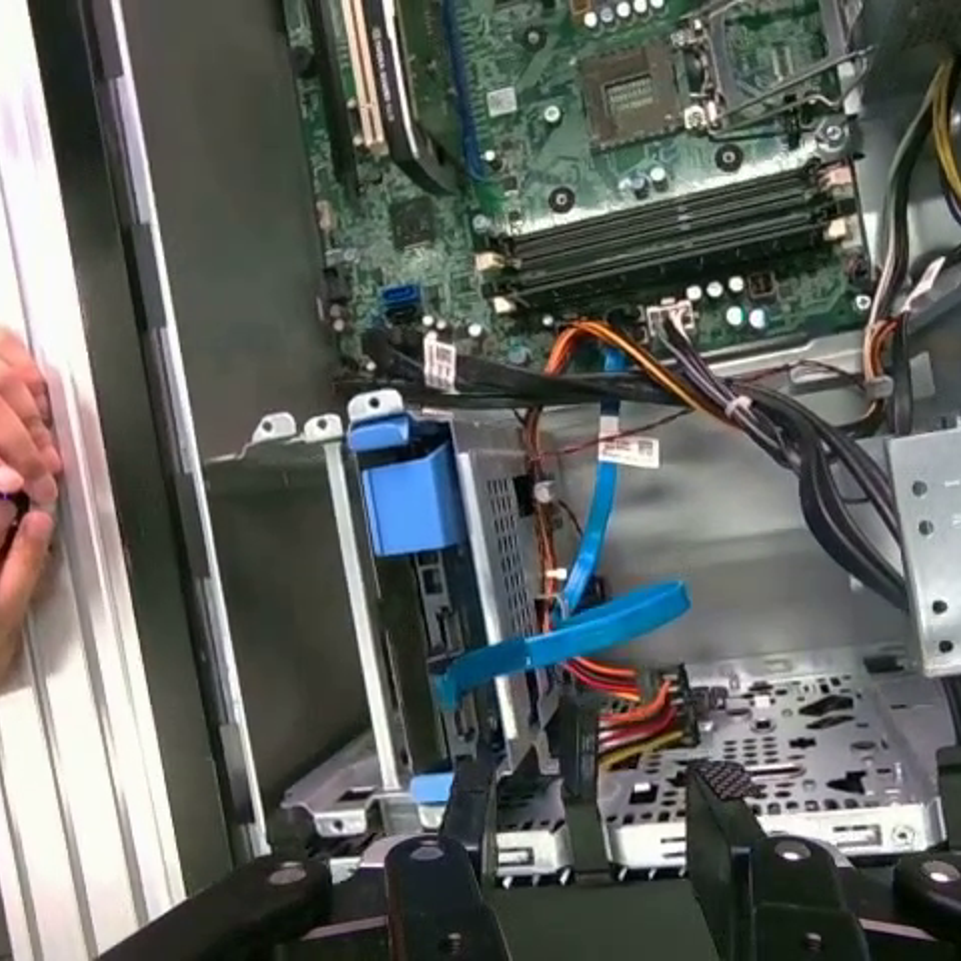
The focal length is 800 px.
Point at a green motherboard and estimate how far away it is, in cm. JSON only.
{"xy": [599, 175], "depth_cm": 35.6}
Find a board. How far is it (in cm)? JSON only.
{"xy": [545, 61], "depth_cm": 36.0}
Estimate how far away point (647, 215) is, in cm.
34.2
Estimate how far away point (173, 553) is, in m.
0.233
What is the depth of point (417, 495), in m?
0.233
